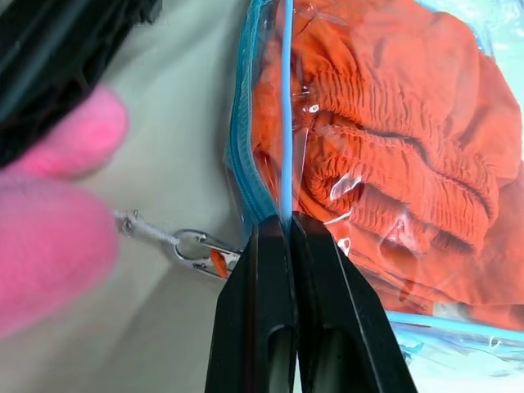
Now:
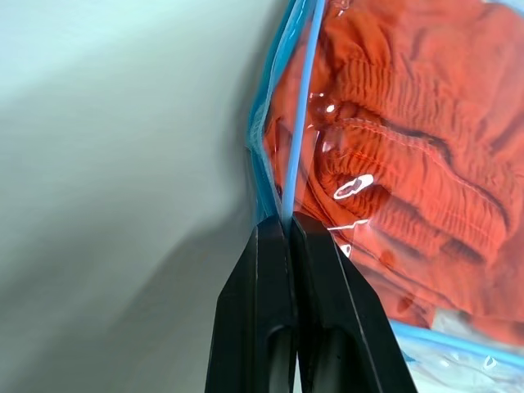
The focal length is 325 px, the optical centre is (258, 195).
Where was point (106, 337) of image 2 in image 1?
out of view
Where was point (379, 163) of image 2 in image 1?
moved
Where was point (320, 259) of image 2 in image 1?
on the gripper
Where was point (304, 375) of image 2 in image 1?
on the gripper
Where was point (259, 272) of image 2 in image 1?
on the gripper
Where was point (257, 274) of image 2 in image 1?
on the gripper
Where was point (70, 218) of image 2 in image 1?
out of view
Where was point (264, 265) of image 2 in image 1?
on the gripper
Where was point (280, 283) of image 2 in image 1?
on the gripper
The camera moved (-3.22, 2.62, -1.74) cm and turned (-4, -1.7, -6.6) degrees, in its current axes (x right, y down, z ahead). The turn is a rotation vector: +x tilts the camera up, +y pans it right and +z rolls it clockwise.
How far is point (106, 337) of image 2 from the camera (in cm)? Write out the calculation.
Match in image 1: out of view, so can't triangulate
Estimated depth ≈ 9.4 cm
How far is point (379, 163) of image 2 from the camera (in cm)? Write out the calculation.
Match in image 1: it moved, so can't triangulate
Estimated depth ≈ 11.5 cm
